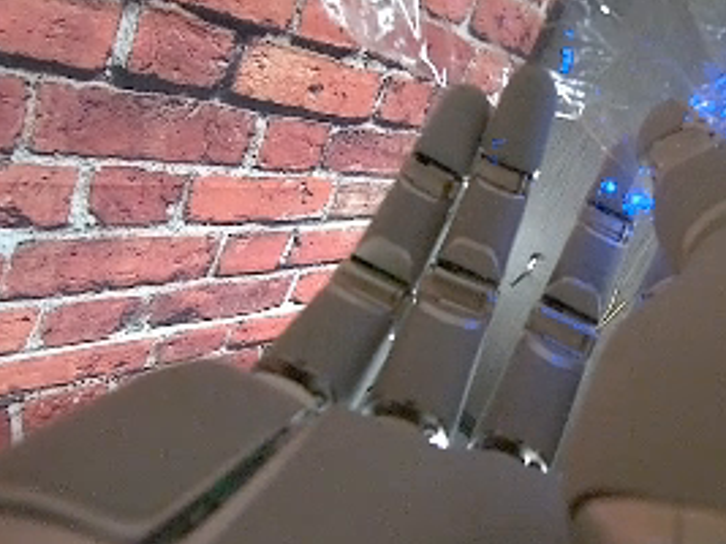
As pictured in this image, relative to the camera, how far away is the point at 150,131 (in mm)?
629

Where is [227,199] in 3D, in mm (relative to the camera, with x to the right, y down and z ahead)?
(-131, -69, 727)

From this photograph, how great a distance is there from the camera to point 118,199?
0.651 m

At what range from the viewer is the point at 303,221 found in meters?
0.828

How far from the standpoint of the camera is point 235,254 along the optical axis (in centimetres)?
79.0

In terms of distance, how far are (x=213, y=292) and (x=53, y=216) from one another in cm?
20.8

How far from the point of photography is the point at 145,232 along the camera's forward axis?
69.4cm

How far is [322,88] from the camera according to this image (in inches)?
28.04

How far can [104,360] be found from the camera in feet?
2.529

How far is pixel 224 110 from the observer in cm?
65.7

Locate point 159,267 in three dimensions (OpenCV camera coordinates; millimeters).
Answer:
(-197, -2, 733)

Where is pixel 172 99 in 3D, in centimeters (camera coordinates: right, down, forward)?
(-15.3, -13.9, 62.0)

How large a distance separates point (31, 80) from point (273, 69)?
0.196 meters

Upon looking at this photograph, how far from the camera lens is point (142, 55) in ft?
1.908
